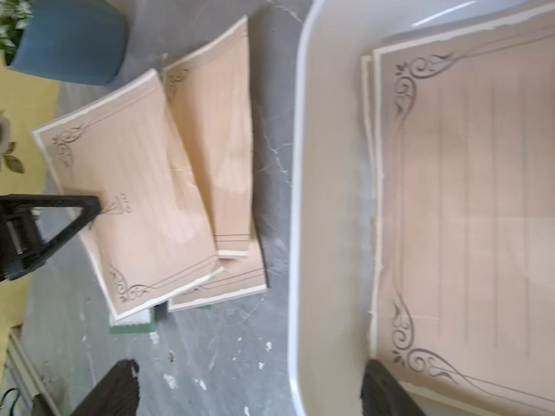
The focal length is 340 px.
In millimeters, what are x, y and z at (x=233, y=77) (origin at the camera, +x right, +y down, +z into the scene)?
(-39, -107, 291)

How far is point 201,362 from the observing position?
31.5cm

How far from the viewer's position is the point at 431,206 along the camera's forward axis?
20.6 centimetres

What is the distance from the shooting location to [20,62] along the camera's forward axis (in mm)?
365

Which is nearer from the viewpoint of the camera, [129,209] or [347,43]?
[347,43]

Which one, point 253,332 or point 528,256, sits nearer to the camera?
point 528,256

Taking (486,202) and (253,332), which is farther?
(253,332)

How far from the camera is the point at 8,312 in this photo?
63.1cm

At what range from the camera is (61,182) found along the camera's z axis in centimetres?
30.7

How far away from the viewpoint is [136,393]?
10.1 centimetres

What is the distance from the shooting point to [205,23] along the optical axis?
1.150 ft

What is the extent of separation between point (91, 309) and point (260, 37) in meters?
0.395

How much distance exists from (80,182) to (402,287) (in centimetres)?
28.2

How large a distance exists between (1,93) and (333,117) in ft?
2.131

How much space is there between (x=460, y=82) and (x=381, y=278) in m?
0.115

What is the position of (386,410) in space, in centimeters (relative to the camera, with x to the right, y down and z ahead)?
(2.3, 4.1, 8.1)

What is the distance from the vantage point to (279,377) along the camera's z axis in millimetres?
265
